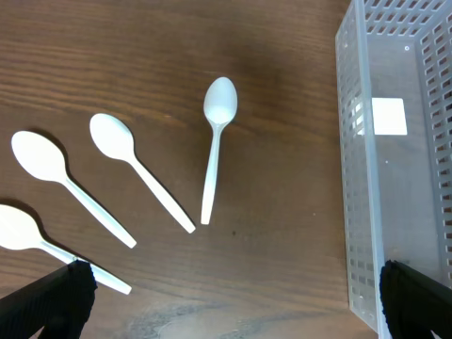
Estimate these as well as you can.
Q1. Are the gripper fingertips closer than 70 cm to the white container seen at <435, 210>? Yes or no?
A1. yes

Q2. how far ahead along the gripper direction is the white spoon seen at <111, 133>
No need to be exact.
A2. 24 cm

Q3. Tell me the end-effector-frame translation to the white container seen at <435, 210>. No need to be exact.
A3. 22 cm to the right; 12 cm down; 21 cm forward

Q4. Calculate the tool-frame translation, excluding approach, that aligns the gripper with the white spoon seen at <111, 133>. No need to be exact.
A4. 13 cm to the left; 4 cm down

